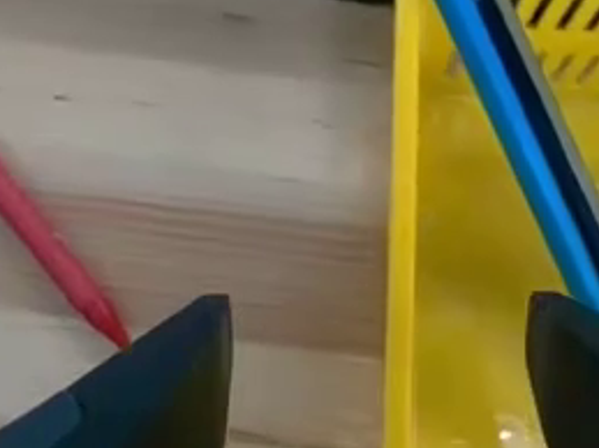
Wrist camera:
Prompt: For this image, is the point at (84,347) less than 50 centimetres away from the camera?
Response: Yes.

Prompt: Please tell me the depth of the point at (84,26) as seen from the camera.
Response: Roughly 20.1 centimetres.

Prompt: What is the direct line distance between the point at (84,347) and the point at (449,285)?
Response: About 9.5 centimetres apart.

